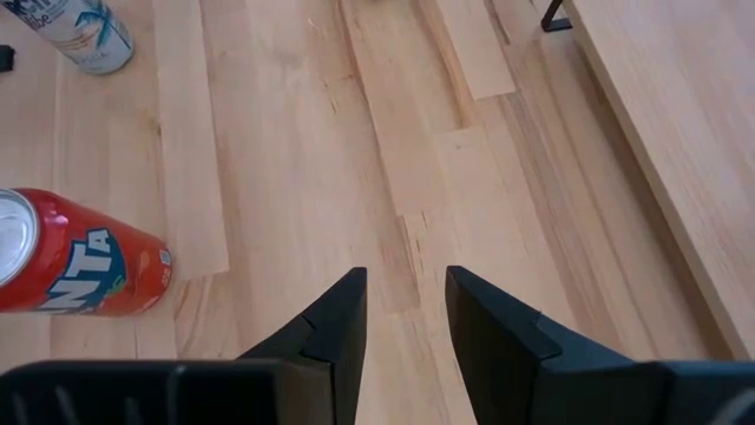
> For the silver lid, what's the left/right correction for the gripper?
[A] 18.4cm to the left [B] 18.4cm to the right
A
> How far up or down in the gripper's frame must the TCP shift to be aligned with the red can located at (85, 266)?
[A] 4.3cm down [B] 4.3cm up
A
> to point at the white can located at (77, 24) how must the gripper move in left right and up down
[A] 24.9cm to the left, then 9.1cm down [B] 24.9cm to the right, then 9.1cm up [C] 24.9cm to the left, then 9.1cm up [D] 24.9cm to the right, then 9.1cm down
C
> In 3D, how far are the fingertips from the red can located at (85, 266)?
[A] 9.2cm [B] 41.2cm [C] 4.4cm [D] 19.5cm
D
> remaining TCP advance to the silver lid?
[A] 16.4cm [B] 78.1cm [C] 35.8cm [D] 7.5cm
D
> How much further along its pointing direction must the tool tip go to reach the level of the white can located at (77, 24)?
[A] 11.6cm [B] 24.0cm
B
